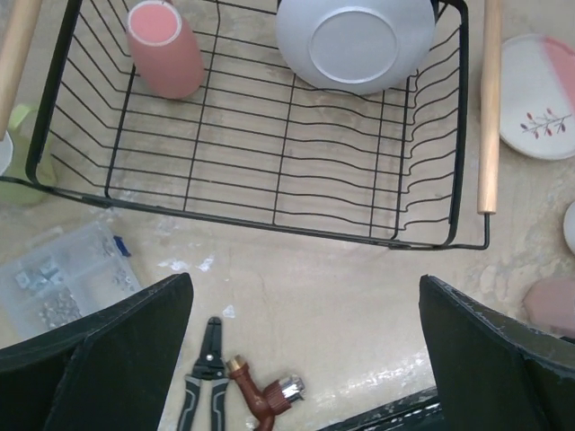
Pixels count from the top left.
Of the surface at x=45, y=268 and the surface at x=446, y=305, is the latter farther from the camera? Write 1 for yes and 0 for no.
0
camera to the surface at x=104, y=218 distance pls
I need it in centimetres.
52.7 centimeters
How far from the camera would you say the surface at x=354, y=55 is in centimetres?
48.6 centimeters
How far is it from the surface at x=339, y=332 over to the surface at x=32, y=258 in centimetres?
38.5 centimeters
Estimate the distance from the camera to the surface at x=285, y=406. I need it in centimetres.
47.4 centimeters
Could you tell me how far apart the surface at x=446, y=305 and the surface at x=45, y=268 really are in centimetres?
49.2 centimeters
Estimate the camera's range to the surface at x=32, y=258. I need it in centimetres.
47.6 centimeters
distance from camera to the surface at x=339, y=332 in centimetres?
52.2 centimeters
